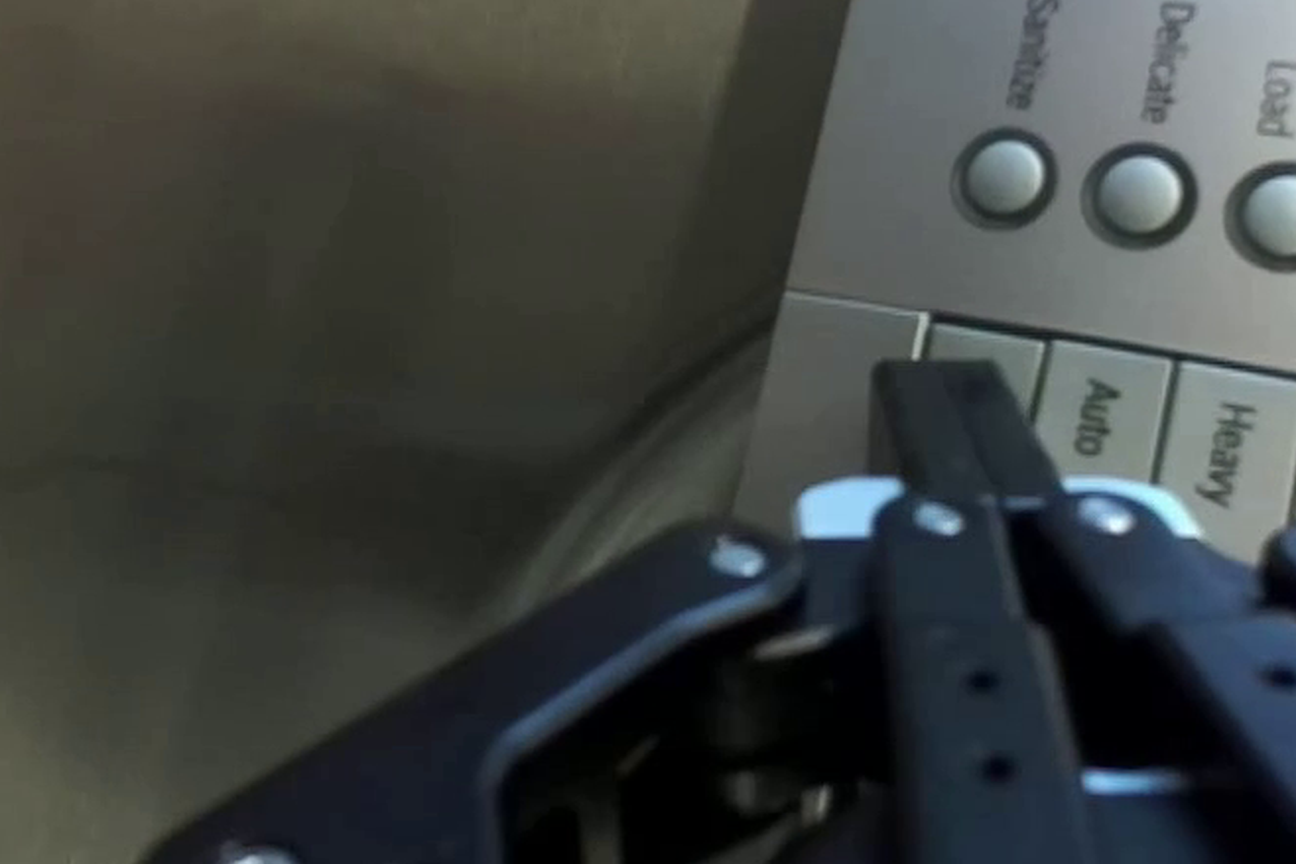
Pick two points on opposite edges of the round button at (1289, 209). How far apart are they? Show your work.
Actual size ≈ 1.2 cm
Edges: (1289, 166), (1289, 268)
Size in pixels = 268 - 166 = 102 px
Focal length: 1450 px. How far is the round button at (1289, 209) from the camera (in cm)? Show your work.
Distance = focal length × actual size / size in pixels = 1450 × 1.2 / 102 = 17.1 cm
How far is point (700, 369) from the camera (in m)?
0.224
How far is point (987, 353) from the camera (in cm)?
18.1
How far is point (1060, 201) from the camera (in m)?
0.182
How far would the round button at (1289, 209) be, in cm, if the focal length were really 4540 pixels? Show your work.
Distance = focal length × actual size / size in pixels = 4540 × 1.2 / 102 = 53.4 cm
